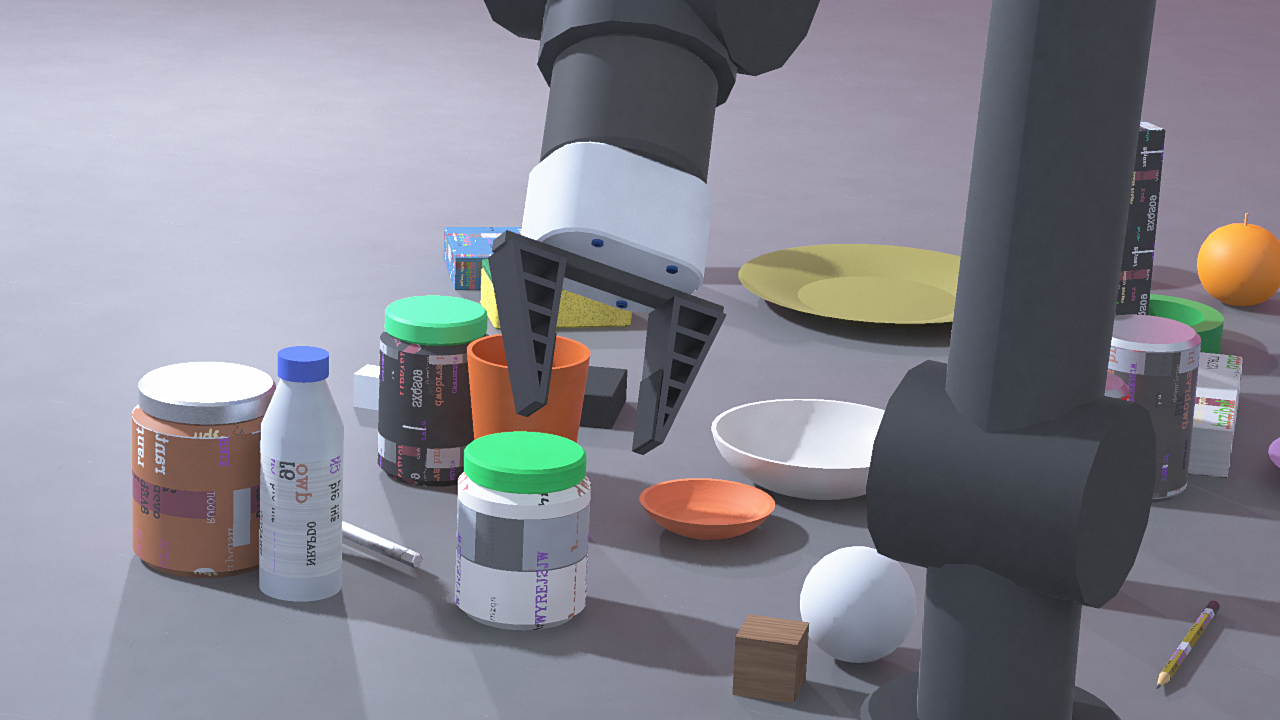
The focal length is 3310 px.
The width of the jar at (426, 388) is 0.06 m.
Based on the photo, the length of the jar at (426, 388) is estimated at 0.12 m.
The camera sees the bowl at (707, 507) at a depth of 2.13 m.
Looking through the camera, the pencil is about 1.94 m away.
